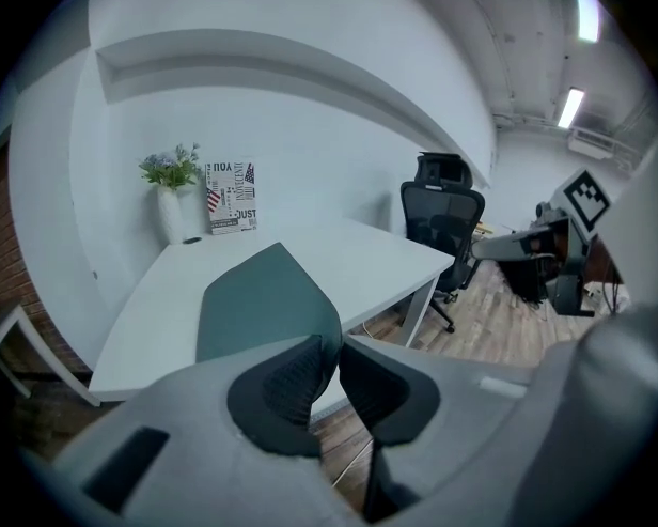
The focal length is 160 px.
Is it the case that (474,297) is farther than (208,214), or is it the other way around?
(474,297)

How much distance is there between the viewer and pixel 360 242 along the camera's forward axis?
1.681 ft

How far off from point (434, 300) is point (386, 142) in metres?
1.231

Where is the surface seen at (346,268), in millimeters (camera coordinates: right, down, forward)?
(38, 11, 342)

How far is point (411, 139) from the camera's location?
92.1 centimetres

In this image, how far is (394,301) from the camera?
10.54 inches

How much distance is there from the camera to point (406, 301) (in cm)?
139.6

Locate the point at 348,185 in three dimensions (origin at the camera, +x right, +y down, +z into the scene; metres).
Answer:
(0.106, -0.419, 0.807)

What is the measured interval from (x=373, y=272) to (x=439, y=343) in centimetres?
111.7

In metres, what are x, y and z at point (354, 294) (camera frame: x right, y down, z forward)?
(0.041, 0.051, 0.262)

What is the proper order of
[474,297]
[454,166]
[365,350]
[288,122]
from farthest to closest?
[474,297] > [454,166] > [288,122] > [365,350]

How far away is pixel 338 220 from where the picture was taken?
799mm

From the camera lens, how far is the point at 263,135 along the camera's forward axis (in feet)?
1.647

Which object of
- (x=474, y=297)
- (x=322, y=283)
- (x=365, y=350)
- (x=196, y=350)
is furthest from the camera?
(x=474, y=297)

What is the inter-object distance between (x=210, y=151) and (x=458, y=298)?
2.188 metres

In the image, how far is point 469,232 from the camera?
689 mm

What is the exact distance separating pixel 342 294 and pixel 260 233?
0.432 metres

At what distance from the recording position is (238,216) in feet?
1.790

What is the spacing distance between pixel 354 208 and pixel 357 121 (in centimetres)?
48.6

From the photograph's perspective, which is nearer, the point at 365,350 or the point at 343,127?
the point at 365,350

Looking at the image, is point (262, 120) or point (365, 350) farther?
point (262, 120)

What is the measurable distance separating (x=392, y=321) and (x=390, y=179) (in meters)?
1.054

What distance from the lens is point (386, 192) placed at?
983 mm
